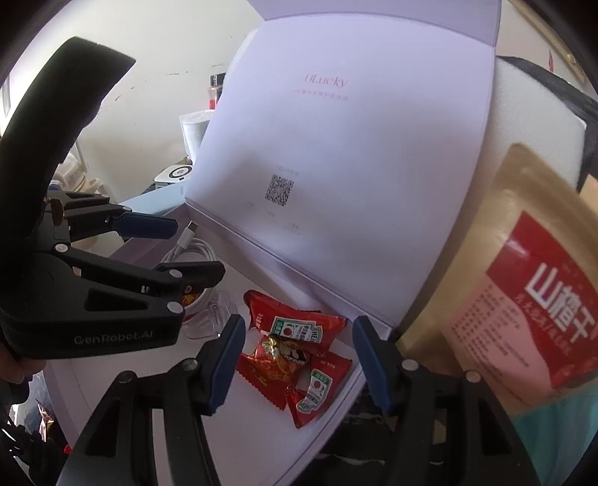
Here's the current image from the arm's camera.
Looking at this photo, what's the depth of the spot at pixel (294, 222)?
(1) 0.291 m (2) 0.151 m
2
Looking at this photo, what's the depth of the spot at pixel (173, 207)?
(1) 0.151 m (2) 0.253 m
2
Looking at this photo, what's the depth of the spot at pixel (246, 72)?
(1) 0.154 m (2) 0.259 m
1
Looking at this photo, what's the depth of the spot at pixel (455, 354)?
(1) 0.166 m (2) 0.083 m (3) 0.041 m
2
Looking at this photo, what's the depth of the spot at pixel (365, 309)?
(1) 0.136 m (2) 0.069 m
1
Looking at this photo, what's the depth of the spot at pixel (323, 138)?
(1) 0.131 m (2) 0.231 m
1
